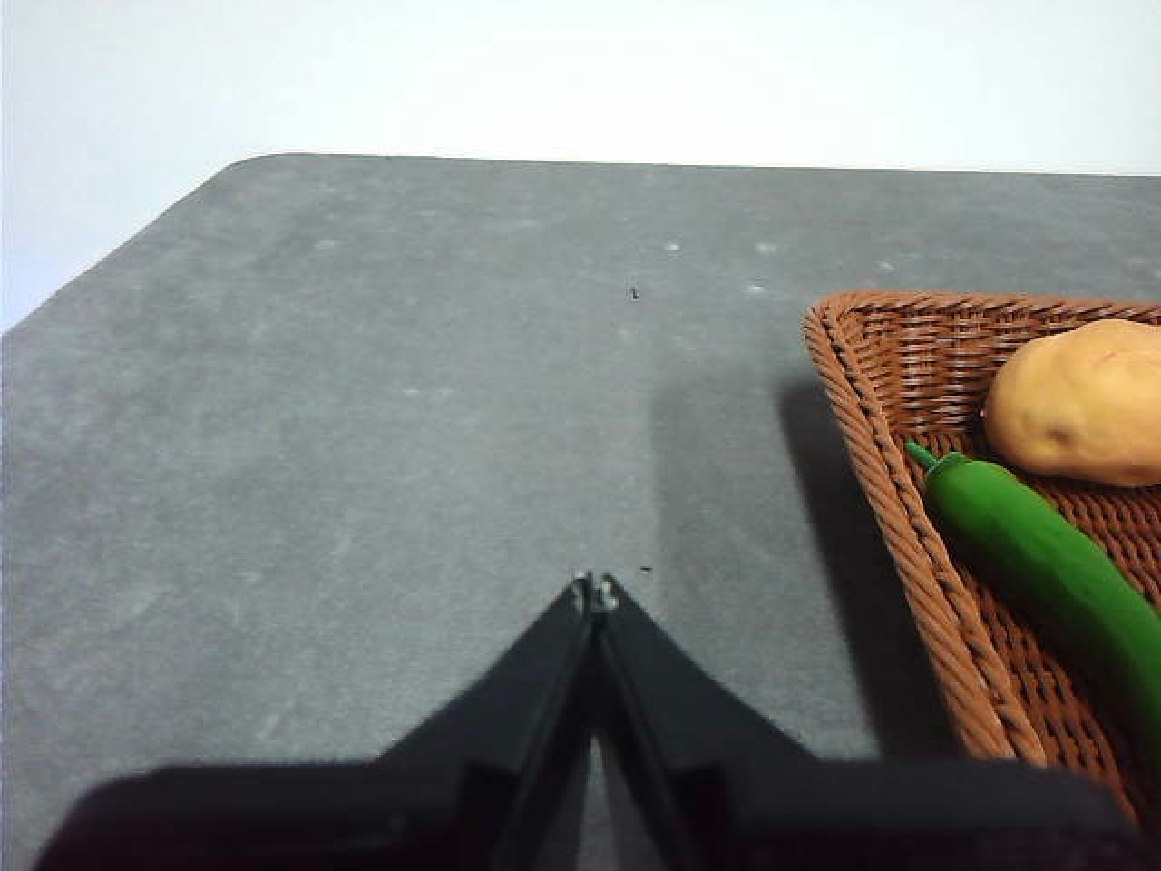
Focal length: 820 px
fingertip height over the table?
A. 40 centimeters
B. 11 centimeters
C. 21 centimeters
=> B
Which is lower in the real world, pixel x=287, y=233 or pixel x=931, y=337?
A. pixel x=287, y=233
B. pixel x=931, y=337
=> A
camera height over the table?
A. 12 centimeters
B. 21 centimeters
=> B
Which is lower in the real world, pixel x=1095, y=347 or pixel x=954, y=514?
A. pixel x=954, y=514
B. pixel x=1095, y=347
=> A
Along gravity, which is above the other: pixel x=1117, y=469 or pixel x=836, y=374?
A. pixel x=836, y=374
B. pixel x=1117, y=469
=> A
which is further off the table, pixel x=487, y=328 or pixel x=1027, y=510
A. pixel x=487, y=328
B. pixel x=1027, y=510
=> B
